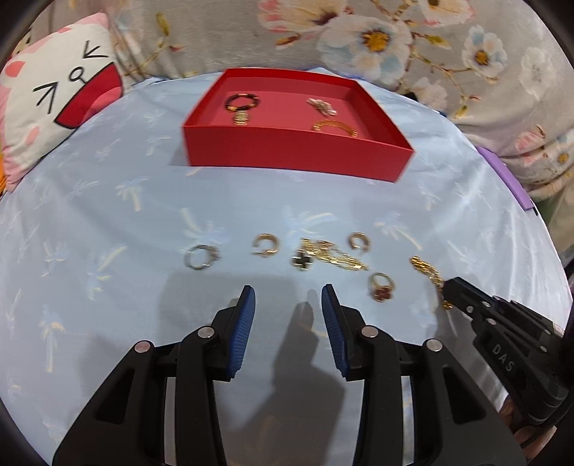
In camera coordinates, the surface at 449,146 has a depth of 34.8 cm.
Checking the surface at 272,386 against the surface at 124,117, the one with less depth is the surface at 272,386.
Measured from the camera, the farther of the surface at 323,217 and the surface at 362,304 is the surface at 323,217.
Between the surface at 362,304 and the surface at 124,117, the distance is 44.4 cm.
Measured from the camera, the surface at 453,138 is 37.1 cm away.
The camera is separated from the surface at 430,109 by 39.7 cm.
